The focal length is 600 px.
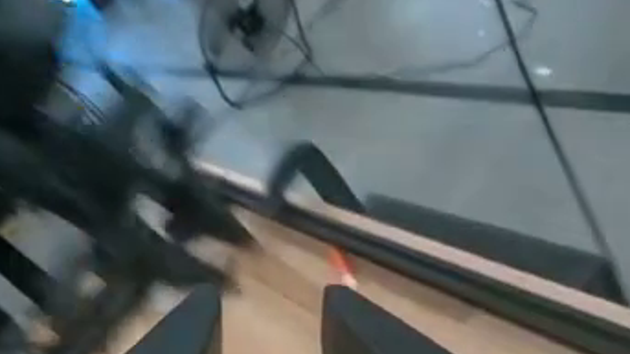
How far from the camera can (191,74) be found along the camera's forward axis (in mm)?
3633

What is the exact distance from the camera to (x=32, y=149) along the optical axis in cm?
35.1

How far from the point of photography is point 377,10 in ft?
9.80

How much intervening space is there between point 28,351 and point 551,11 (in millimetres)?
2082

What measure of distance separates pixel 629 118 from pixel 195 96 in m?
2.29

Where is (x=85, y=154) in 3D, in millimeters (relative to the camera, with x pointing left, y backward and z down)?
(144, -358, -14)

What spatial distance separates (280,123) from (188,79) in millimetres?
1171

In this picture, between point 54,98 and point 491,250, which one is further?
point 491,250

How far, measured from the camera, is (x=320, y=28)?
321.2 cm

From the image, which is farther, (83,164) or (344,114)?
(344,114)

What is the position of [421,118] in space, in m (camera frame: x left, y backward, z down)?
(-0.360, -2.170, -0.202)

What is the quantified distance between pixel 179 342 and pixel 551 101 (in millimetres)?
1965

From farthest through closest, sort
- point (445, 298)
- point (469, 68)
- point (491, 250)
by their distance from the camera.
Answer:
point (469, 68), point (491, 250), point (445, 298)

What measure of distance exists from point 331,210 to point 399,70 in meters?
1.95

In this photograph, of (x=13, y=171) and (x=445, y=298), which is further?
(x=445, y=298)

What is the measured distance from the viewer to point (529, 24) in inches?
88.36

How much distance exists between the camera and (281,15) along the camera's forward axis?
283.2cm

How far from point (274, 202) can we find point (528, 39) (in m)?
1.80

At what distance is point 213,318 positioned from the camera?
8.7 centimetres

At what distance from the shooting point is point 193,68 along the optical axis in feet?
11.92

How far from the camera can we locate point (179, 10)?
4.63 metres

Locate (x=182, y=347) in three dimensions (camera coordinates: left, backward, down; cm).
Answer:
(1.7, -7.5, 2.2)

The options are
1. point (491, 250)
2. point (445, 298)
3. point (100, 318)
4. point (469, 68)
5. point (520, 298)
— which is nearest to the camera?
point (520, 298)
